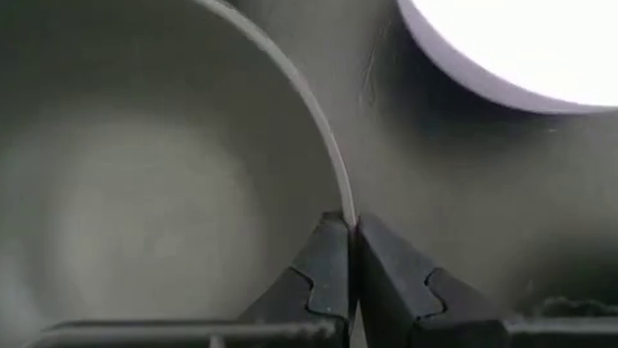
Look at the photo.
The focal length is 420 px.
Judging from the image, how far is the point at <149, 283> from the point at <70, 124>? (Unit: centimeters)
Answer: About 6.4 cm.
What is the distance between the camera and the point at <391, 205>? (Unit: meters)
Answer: About 0.204 m.
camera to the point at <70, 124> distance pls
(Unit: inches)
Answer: About 5.9 in.
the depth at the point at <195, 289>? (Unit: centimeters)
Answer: About 15.3 cm.
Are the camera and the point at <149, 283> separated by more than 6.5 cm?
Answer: Yes.
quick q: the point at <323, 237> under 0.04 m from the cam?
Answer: No.
